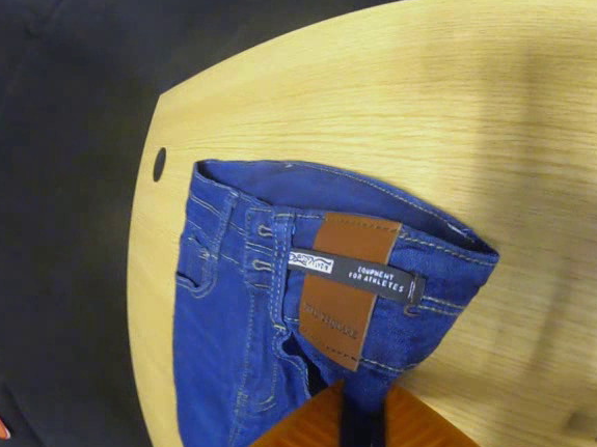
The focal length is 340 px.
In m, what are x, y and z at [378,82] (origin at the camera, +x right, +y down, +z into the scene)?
(0.043, -0.095, 0.176)

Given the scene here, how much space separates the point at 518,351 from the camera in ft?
0.342

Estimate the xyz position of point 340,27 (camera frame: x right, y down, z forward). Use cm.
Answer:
(2.3, -16.7, 20.9)

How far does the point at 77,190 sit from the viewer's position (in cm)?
47.1

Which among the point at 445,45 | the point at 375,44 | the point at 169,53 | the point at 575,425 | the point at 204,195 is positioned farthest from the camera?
the point at 169,53

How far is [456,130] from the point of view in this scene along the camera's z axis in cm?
13.7

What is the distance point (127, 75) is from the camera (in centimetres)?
47.0

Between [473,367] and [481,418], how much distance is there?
0.099 feet

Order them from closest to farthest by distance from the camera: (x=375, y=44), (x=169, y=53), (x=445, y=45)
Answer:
(x=445, y=45), (x=375, y=44), (x=169, y=53)

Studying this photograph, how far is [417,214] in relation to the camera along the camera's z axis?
0.464 feet

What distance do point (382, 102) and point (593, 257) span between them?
13.9 centimetres

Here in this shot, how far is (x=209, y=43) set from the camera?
1.635ft

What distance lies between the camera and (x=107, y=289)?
1.702 feet

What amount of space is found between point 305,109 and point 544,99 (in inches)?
6.12

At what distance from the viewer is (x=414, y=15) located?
0.159 metres

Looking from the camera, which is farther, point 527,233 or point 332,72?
point 332,72

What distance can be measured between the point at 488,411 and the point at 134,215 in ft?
1.900

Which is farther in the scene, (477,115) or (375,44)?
(375,44)

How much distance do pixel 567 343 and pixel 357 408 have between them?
0.089 meters

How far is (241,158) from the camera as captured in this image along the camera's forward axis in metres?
0.278

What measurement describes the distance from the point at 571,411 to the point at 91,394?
68.4cm

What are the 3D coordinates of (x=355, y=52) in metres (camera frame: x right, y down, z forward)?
(0.032, -0.130, 0.193)

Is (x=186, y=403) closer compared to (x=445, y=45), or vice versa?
(x=445, y=45)
